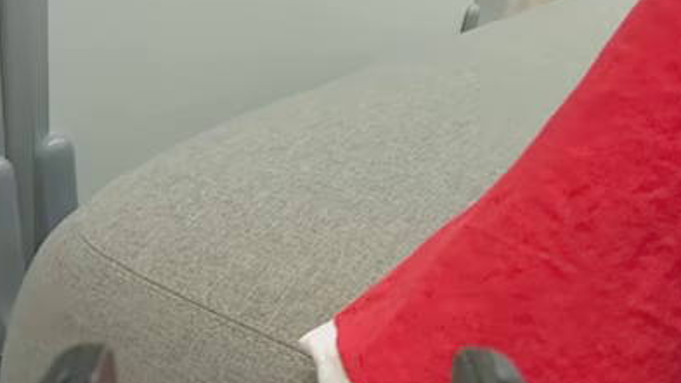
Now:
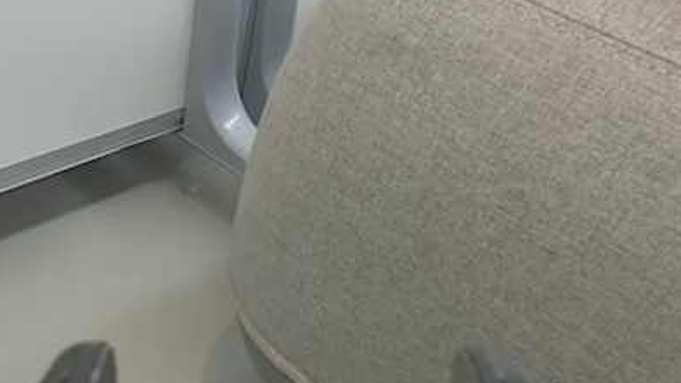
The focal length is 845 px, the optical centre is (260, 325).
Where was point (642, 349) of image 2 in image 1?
out of view
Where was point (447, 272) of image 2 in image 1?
out of view
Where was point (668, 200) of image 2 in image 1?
out of view
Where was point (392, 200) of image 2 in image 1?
out of view
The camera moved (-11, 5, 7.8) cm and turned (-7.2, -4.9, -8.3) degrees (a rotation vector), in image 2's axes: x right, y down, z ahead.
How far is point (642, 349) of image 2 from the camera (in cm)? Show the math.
Same point in image 1: out of view, so can't triangulate
Depth: about 30.1 cm
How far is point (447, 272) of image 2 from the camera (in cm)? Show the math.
Same point in image 1: out of view, so can't triangulate
Depth: about 34.8 cm
